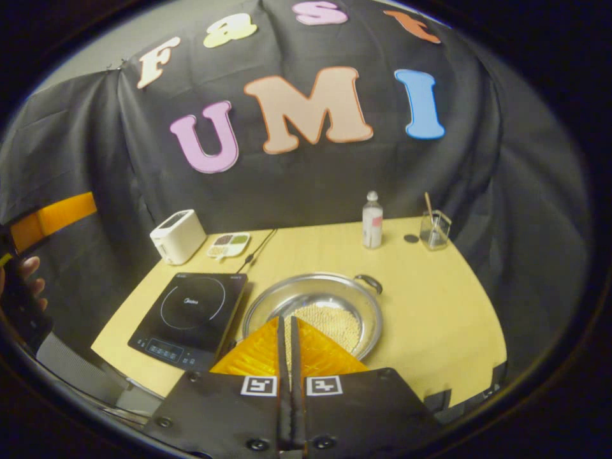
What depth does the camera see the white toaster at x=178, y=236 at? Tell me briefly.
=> Looks like 0.641 m.
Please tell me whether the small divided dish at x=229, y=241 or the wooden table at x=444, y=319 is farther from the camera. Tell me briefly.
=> Probably the small divided dish.
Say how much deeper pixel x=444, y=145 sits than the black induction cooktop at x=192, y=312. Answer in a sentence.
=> That's about 0.163 m.
